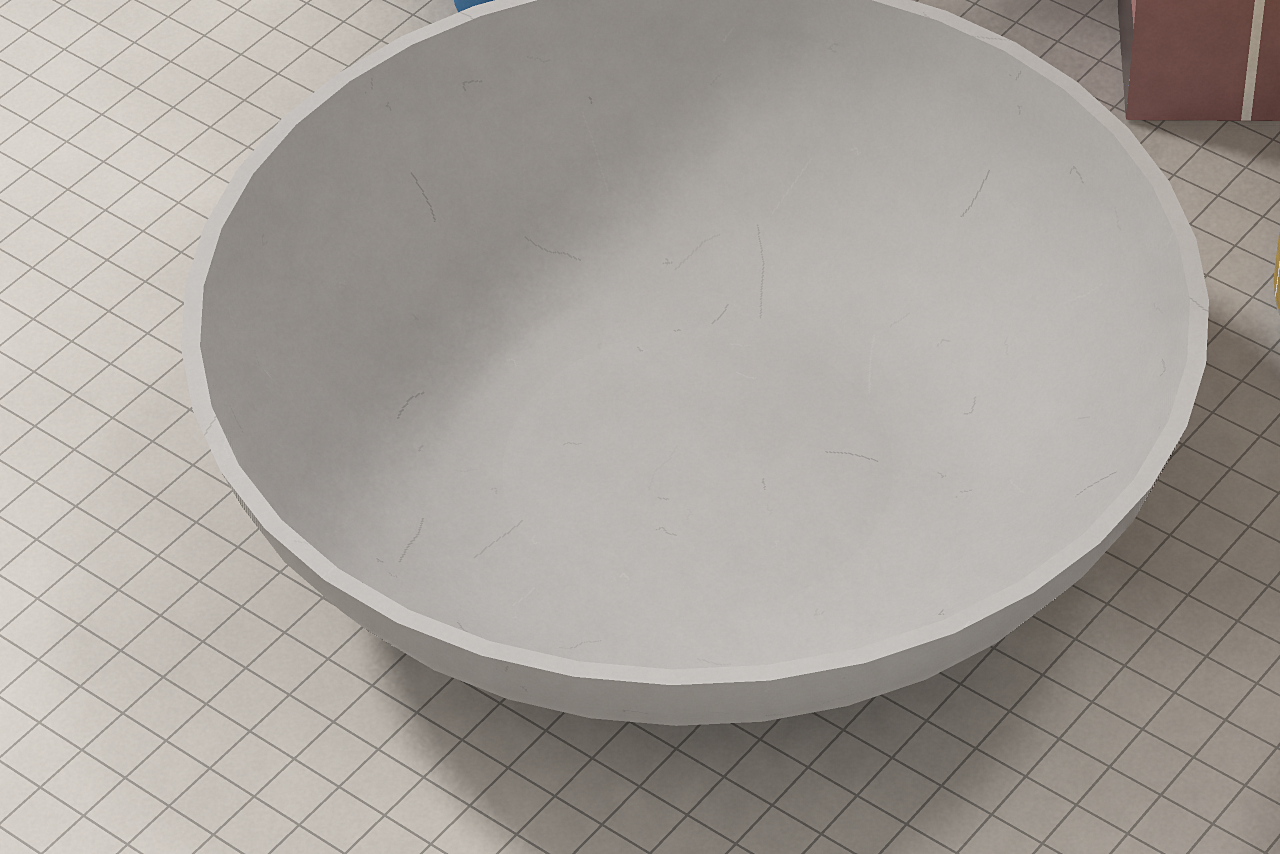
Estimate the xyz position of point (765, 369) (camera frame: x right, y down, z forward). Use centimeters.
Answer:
(2.2, -1.0, 64.9)

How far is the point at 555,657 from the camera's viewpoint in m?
0.551

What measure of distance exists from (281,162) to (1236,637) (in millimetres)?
177

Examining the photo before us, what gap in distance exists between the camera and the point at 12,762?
59.8cm

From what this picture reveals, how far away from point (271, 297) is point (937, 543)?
0.387 ft

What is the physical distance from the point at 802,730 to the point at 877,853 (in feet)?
0.088

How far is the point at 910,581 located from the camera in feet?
2.010

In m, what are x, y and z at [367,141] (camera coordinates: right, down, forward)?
(-0.047, -0.049, 0.649)

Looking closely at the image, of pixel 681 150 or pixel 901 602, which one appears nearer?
pixel 901 602

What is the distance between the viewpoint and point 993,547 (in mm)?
610

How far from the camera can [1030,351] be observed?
0.637 m

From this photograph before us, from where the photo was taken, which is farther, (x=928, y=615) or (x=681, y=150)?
(x=681, y=150)

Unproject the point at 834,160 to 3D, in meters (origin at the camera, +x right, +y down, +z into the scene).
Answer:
(0.034, -0.047, 0.664)

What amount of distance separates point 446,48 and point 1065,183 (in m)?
0.109

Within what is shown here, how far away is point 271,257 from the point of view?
2.071ft

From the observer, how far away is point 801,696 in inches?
21.83

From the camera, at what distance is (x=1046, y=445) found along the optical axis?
24.49 inches

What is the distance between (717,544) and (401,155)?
9.2cm

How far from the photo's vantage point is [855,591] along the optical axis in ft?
2.008
